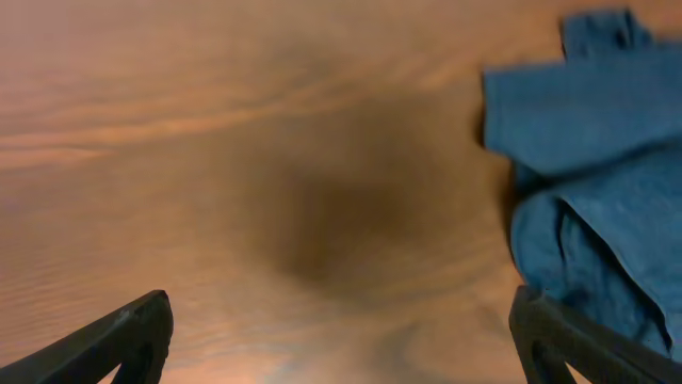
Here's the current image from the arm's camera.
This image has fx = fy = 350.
Horizontal and vertical move so the jaws point at the navy cloth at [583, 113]?
1: 181 millimeters to the right, 18 millimeters up 2: 181 millimeters to the left, 18 millimeters up
1
Depth estimate for the navy cloth, please.
1: 134 millimeters 2: 483 millimeters 3: 70 millimeters 4: 254 millimeters
4
